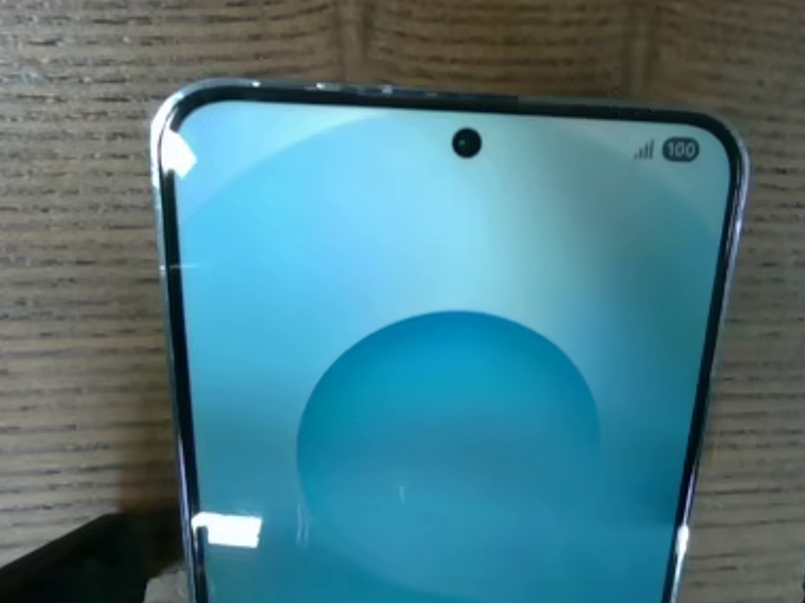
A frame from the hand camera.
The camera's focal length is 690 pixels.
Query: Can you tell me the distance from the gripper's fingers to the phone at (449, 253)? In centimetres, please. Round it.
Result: About 4 cm
